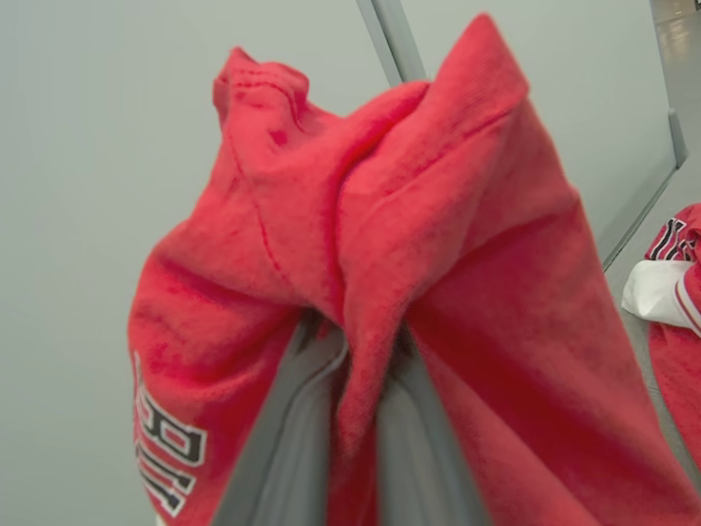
Question: Point 632,70 nearer to the lens than point 670,165?
Answer: yes

Question: Quick one: point 305,238 nearer the lens than point 688,211?
Answer: yes

Question: distance point 670,165 and point 628,201
Tell me briefly.
Answer: roughly 31.1 centimetres

